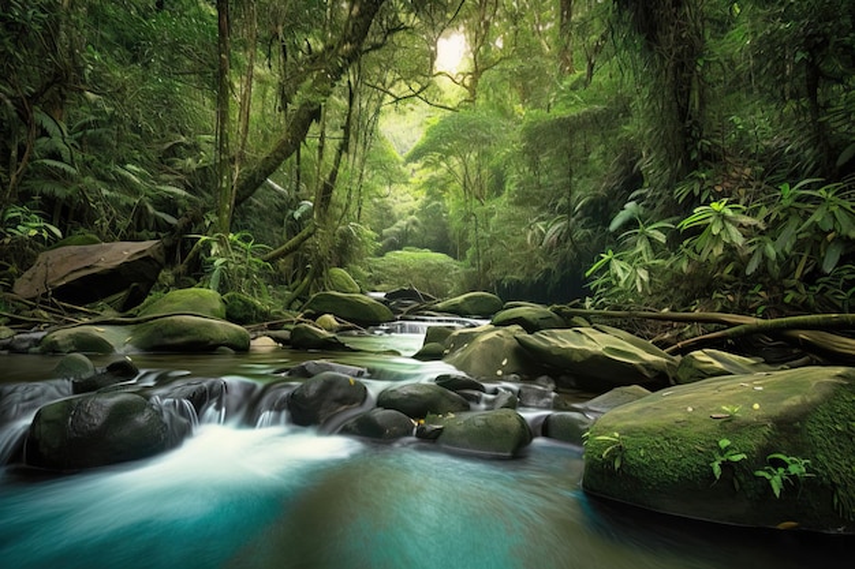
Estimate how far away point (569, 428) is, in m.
3.061
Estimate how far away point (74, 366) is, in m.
3.587
